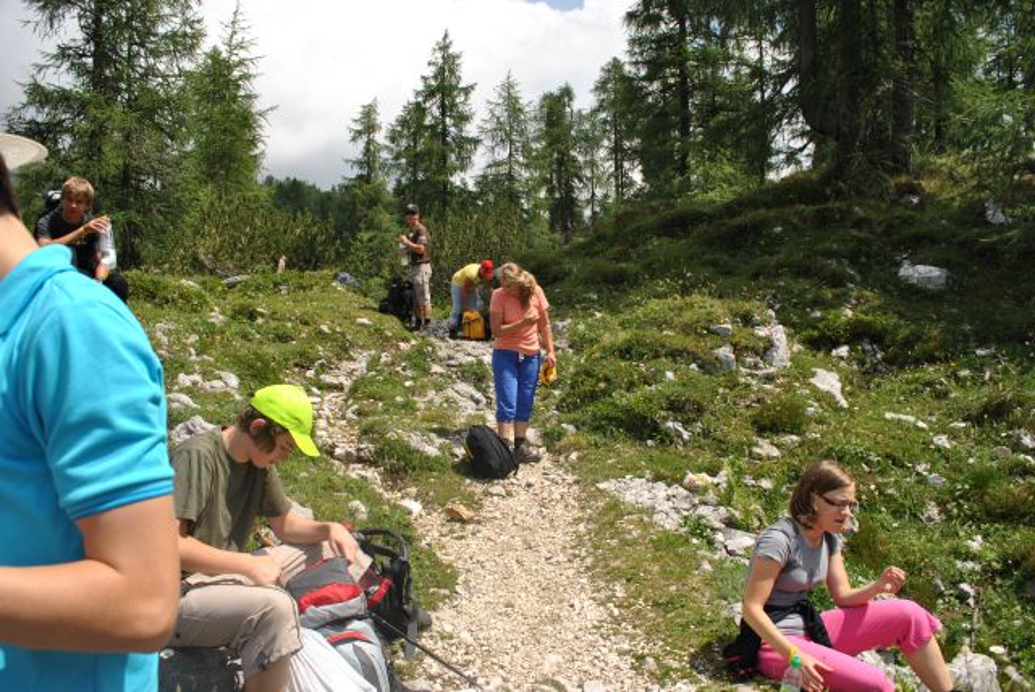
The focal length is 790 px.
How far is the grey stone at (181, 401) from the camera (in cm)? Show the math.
Edge pixels: (168, 402), (199, 406)
Real size ≈ 33.3 cm
Size in pixels = √((199 − 168)² + (406 − 402)²) = 31 px
Depth = focal length × real size / size in pixels = 790 × 33.3 / 31 = 848.6 cm
